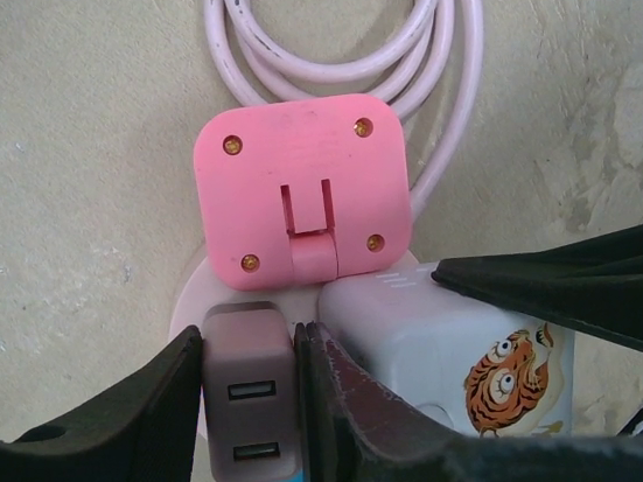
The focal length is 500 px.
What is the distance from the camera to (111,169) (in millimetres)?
179

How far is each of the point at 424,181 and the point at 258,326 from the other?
102mm

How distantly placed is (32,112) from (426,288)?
14.6 cm

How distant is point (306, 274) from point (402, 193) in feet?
0.12

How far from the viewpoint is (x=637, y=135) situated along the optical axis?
229mm

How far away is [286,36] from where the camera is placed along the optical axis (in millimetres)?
185

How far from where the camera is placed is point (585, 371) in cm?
24.7

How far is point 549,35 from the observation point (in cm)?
21.0

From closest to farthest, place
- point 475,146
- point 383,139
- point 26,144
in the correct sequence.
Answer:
point 383,139 < point 26,144 < point 475,146

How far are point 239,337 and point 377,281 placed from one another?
1.73 inches

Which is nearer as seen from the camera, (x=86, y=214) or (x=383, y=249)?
(x=383, y=249)

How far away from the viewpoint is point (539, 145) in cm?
21.9

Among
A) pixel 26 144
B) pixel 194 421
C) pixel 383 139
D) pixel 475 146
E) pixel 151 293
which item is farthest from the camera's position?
pixel 475 146

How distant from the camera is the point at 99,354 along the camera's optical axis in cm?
19.0

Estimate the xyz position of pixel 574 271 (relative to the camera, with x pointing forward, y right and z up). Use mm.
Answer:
(129, 63, -8)

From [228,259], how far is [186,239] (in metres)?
0.05

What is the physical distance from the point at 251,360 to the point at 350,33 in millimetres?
130

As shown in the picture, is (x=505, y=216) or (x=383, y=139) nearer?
(x=383, y=139)

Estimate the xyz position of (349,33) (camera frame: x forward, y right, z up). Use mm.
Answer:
(190, 10, 78)

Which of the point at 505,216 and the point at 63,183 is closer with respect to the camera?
the point at 63,183

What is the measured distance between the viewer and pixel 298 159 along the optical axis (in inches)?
5.84

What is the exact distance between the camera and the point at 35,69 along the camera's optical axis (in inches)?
6.56

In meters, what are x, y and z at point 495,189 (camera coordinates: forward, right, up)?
(0.218, 0.073, 0.022)
